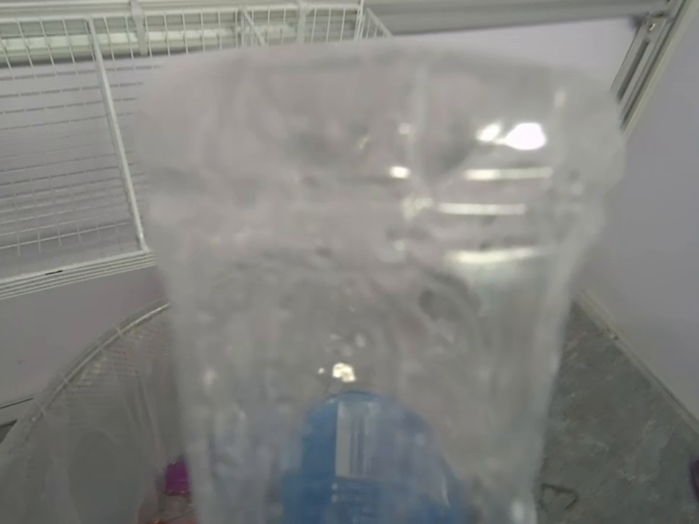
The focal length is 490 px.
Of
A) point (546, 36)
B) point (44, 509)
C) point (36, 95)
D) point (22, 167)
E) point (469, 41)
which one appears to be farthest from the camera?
point (546, 36)

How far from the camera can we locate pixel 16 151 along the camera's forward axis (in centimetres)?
39.8

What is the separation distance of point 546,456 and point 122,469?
464mm

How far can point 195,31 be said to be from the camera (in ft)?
1.255

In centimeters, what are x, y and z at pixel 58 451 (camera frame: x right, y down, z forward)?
(-15.4, 9.3, 26.7)

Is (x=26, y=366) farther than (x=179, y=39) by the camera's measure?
Yes

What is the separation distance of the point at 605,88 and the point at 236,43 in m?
0.506

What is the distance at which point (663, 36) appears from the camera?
611 mm

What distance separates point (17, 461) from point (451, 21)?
0.466m

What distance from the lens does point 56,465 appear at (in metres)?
0.263

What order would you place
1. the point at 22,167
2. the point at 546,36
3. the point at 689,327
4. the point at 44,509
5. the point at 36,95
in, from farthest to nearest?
1. the point at 689,327
2. the point at 546,36
3. the point at 22,167
4. the point at 36,95
5. the point at 44,509

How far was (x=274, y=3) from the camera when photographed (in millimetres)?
395

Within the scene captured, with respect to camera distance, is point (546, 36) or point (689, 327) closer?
point (546, 36)

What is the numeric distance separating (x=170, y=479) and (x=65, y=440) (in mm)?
135

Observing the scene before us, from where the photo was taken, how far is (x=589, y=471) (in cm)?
57.4

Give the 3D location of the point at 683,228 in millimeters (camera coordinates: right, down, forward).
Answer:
(454, -43, 657)

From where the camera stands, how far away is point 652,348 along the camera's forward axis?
2.369 ft

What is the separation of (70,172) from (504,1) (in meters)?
0.439

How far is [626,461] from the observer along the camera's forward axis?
1.925 ft

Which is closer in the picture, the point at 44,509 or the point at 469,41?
the point at 44,509

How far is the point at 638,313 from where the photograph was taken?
2.455 feet

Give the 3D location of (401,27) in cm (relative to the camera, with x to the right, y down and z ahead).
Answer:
(5.0, -21.1, 45.8)

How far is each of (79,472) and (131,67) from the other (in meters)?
0.281
